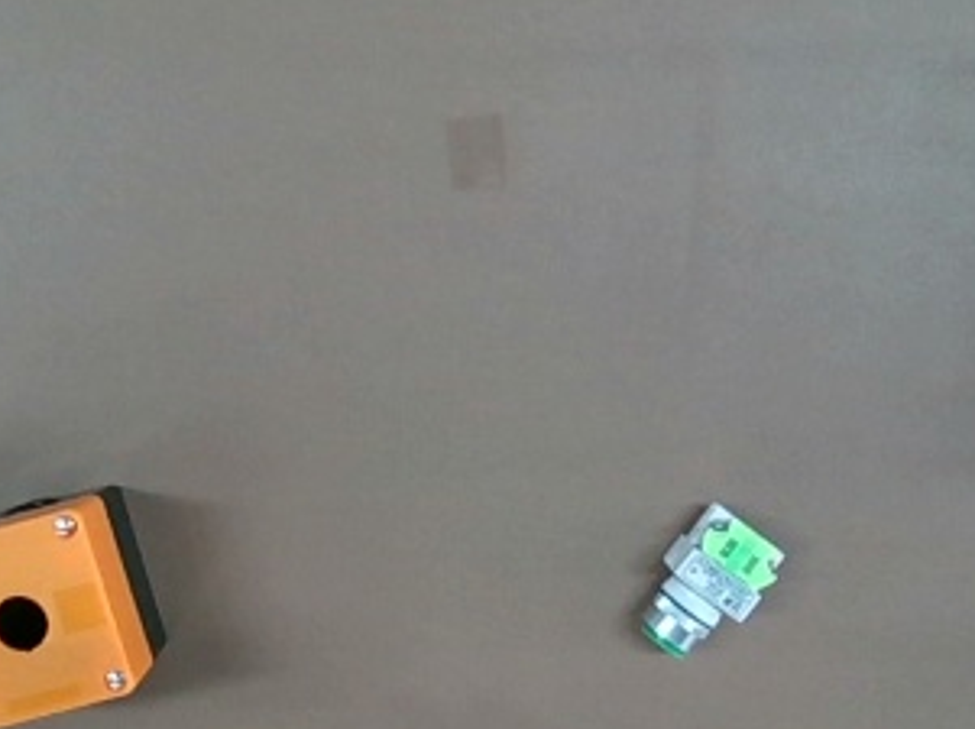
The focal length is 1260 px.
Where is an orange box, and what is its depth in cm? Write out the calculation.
Pixel: (37, 607)
Edges: (8, 513), (68, 709)
Size in pixels = √((68 − 8)² + (709 − 513)²) = 205 px
Physical size ≈ 8.0 cm
Distance from the camera = focal length × physical size / size in pixels = 1260 × 8.0 / 205 = 49.2 cm
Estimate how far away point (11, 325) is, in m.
0.532
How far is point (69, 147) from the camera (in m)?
0.522
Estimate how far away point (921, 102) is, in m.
0.531
